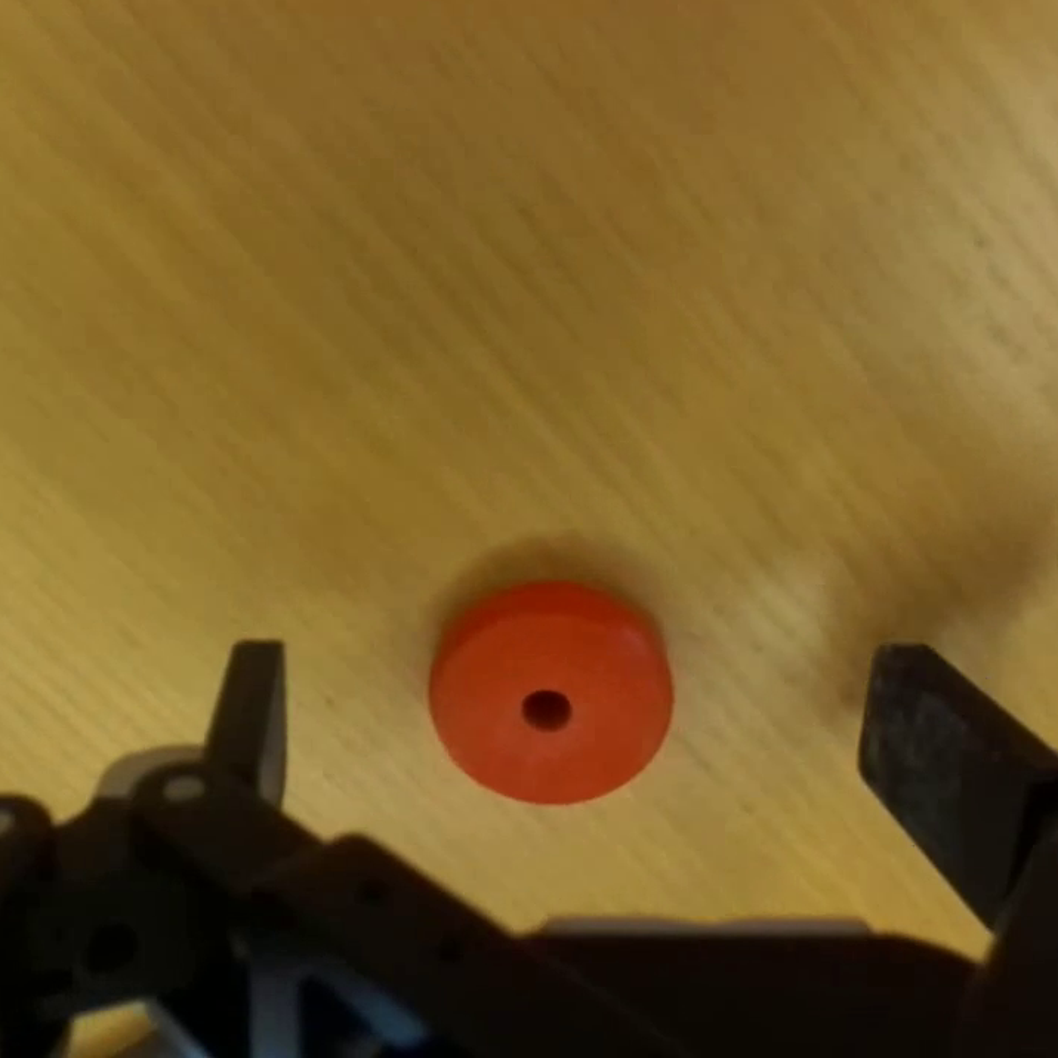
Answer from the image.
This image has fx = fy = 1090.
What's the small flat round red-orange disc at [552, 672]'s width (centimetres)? 3.7 centimetres
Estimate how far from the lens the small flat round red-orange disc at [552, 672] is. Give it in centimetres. 16.3 centimetres
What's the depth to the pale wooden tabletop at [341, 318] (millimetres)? 154 millimetres
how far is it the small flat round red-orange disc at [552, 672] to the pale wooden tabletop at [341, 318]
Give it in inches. 2.4 inches
